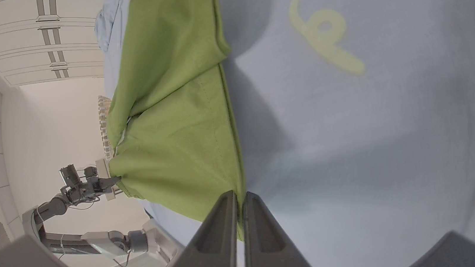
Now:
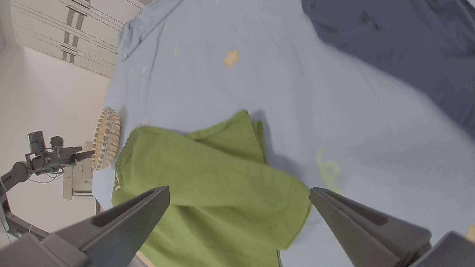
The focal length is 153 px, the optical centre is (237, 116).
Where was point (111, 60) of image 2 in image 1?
[101, 58]
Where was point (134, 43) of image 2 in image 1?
[108, 28]
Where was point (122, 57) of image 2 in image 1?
[104, 47]
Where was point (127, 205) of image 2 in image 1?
on the gripper
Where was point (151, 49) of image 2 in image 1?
[119, 23]
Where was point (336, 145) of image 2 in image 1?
out of view
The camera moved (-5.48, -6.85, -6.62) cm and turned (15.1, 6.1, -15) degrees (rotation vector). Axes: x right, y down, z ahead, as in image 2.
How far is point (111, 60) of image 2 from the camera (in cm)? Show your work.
In image 1: (101, 58)
Lens distortion: too large to triangulate
Depth ≈ 153.6 cm
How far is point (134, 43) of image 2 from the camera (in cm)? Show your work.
In image 1: (108, 28)
Lens distortion: too large to triangulate
Depth ≈ 73.5 cm
